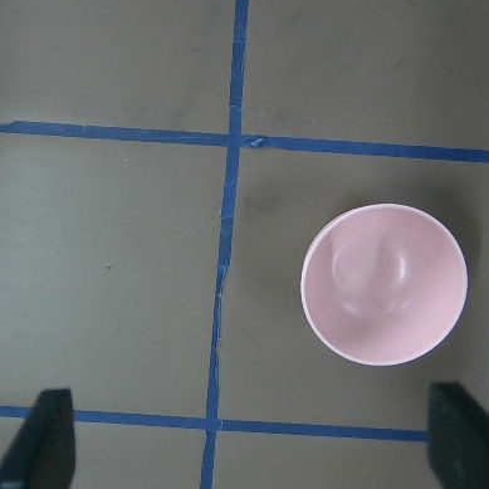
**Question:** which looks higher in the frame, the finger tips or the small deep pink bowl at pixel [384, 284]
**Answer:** the small deep pink bowl at pixel [384, 284]

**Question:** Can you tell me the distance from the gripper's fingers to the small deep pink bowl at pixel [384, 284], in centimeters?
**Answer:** about 33.8 centimeters

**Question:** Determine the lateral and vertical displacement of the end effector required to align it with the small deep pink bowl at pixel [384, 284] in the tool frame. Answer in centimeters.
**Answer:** right 13.1 centimeters and down 5.1 centimeters

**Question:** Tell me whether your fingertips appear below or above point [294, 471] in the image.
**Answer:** above

